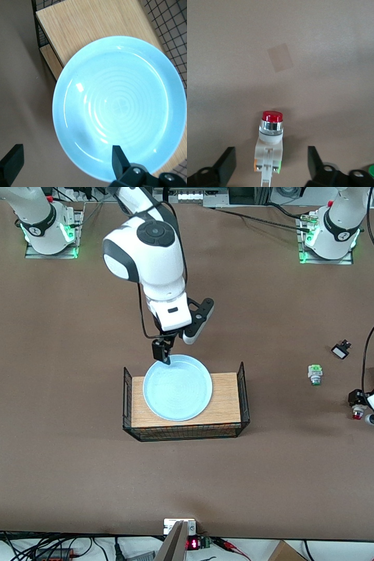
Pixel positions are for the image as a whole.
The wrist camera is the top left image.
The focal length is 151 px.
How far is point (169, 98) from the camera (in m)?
0.213
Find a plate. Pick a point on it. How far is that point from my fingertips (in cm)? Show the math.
Where the fingertips would meet: at (69, 148), depth ≈ 16.4 cm
Plate: at (119, 107), depth ≈ 20.6 cm
Forward = object depth - fingertip depth = 20.6 - 16.4 = 4.2 cm
Right of the fingertips ≈ 6.6 cm
Down from the fingertips ≈ -4.2 cm
Distance = √(forward² + right² + down²) = √(4.2² + 6.6² + (-4.2)²) = 8.9 cm
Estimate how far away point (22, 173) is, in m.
0.330
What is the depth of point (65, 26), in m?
0.209
